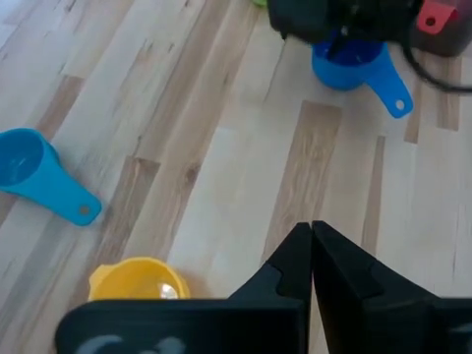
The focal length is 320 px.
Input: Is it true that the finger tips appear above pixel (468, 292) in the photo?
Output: yes
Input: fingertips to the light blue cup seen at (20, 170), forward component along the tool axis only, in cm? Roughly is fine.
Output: 22 centimeters
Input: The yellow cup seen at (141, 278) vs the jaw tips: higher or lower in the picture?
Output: lower
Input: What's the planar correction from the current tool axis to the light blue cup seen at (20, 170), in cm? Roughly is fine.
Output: 29 centimeters to the left, then 5 centimeters down
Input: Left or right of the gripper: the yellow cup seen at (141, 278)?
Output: left
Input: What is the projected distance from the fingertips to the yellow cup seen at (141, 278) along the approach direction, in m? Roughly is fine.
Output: 0.14 meters
